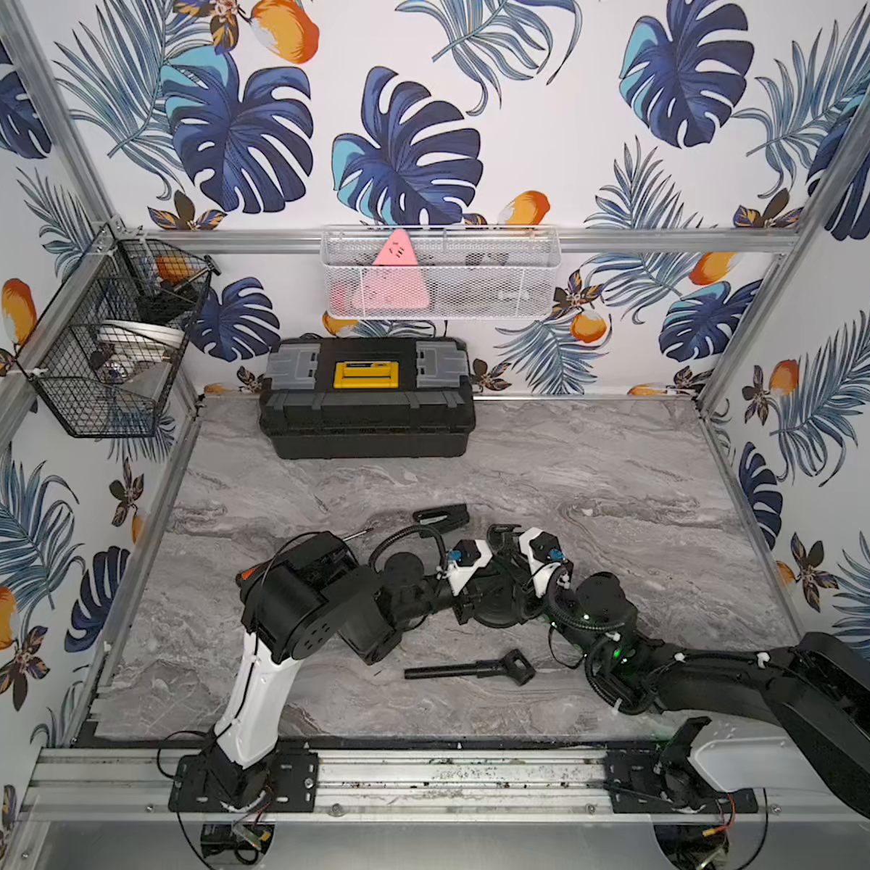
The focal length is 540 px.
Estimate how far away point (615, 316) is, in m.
1.10
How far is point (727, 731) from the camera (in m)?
0.62
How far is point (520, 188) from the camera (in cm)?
89.1
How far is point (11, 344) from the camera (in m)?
0.73
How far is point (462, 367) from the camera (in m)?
1.05
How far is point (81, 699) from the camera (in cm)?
87.6
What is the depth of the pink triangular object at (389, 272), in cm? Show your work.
Actual size ≈ 12.2 cm
Endpoints: (389, 235), (389, 309)
Apparent size = 309 − 235 = 74 px
Distance = focal length × actual size / apparent size = 540 × 12.2 / 74 = 89.0 cm
